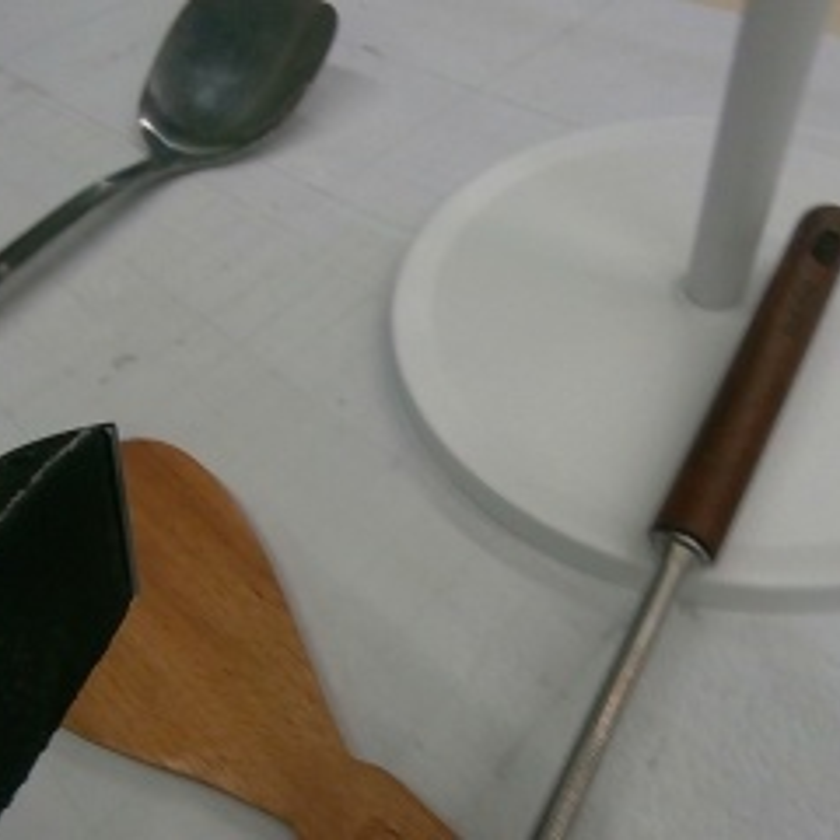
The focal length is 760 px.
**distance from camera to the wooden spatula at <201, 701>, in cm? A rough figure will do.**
18 cm

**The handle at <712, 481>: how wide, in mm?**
14 mm

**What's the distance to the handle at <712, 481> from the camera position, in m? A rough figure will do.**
0.18 m

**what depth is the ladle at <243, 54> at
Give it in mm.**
342 mm

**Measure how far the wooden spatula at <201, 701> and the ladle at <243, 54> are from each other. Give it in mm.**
284 mm

